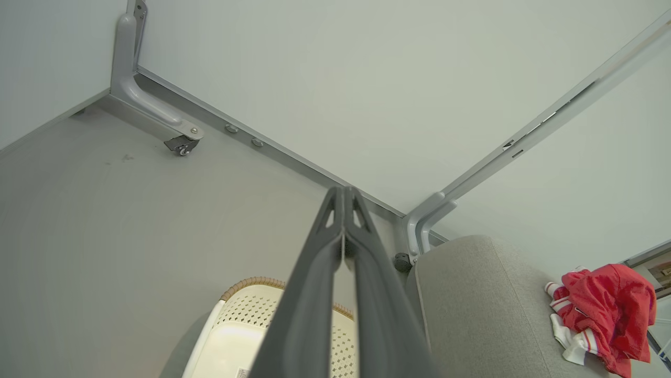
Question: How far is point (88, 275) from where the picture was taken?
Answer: Approximately 15.4 inches.

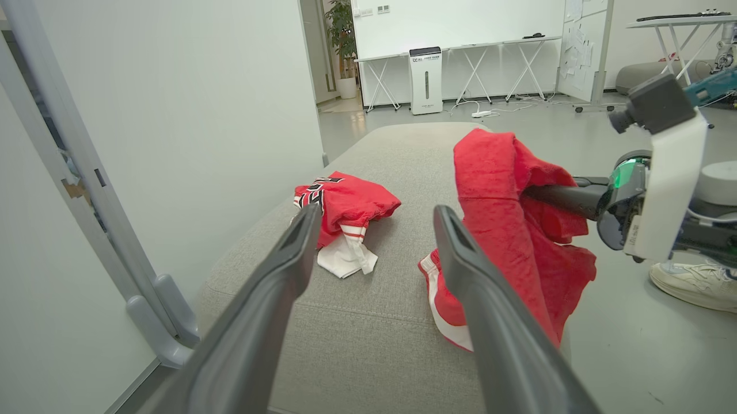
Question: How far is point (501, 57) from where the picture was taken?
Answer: Approximately 107.2 inches.

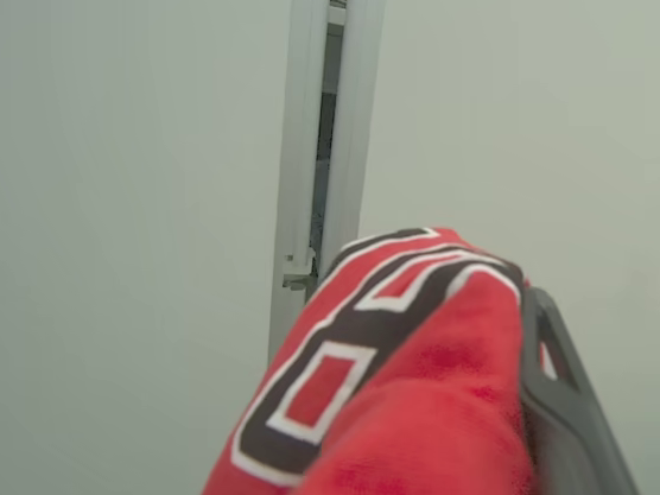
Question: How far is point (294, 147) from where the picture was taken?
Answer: Approximately 23.6 inches.

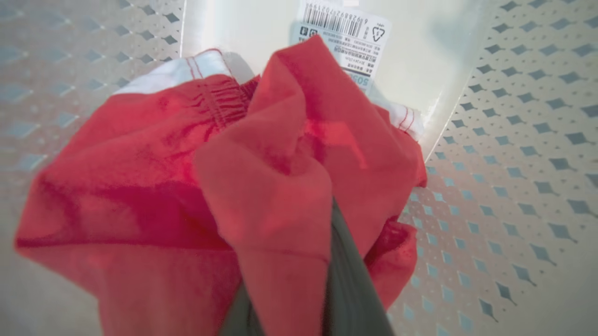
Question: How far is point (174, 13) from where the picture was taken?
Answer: Approximately 5.0 inches.

